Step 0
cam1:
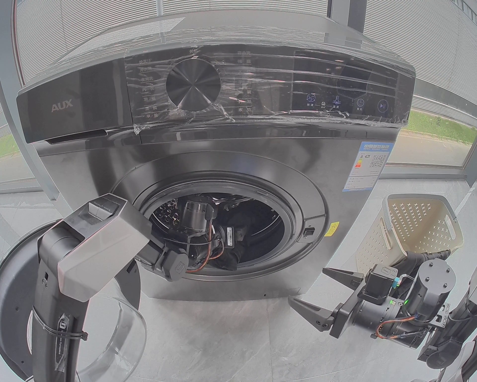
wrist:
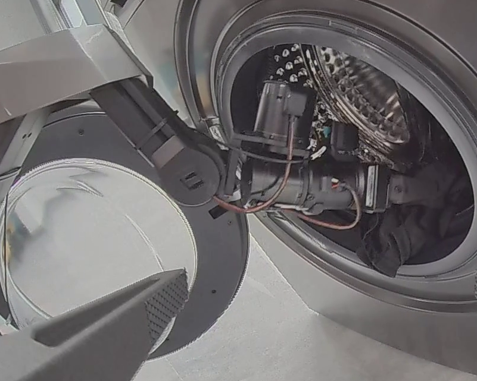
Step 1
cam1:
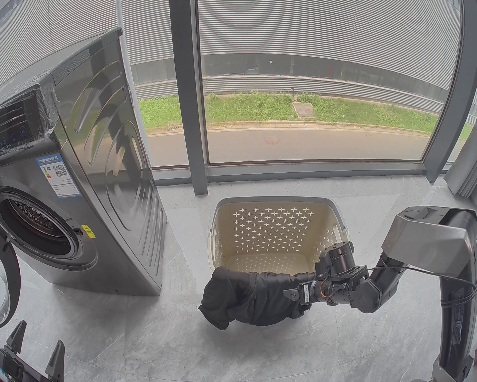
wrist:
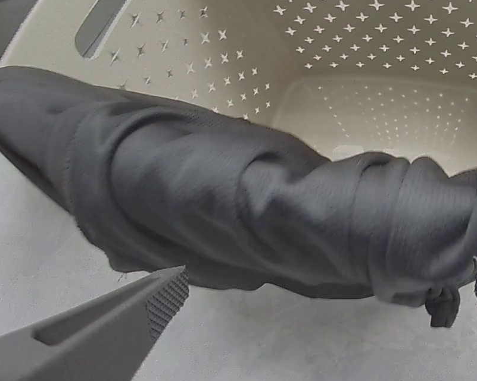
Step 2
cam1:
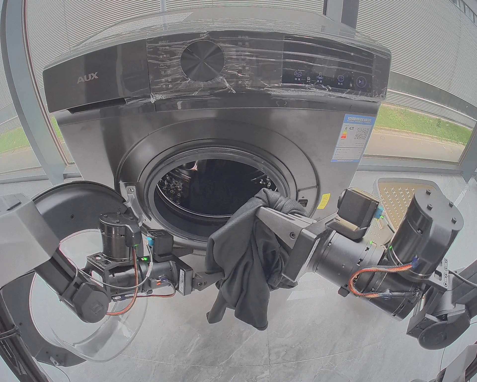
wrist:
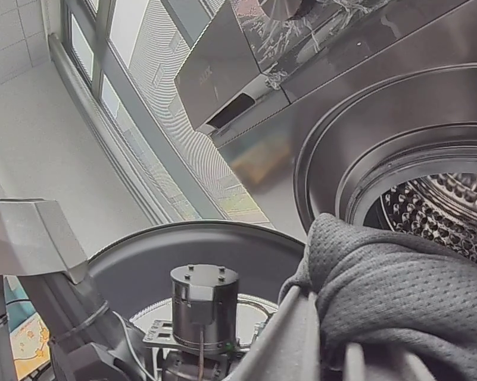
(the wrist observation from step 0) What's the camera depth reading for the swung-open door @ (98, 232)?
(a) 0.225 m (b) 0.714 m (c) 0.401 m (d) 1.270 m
c
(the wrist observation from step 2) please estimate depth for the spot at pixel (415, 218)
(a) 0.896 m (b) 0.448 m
b
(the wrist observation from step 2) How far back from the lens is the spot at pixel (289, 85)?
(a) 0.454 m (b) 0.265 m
b
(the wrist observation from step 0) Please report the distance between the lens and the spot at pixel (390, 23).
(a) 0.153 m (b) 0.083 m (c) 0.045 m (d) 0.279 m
a
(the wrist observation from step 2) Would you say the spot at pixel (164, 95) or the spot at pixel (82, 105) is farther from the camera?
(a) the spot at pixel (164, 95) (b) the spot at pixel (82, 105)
b
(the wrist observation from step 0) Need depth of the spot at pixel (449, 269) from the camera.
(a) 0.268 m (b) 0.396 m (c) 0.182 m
a
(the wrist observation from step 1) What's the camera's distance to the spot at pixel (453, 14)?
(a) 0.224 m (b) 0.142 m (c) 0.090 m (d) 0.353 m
a
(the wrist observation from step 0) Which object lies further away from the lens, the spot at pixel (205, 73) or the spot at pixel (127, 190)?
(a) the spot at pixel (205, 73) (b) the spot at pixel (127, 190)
b
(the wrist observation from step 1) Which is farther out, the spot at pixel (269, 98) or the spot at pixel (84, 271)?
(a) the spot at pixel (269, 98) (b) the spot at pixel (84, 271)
b
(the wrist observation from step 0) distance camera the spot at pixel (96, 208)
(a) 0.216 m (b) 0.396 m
b
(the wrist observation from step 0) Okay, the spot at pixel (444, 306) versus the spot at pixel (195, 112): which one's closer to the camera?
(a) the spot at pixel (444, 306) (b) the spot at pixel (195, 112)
a
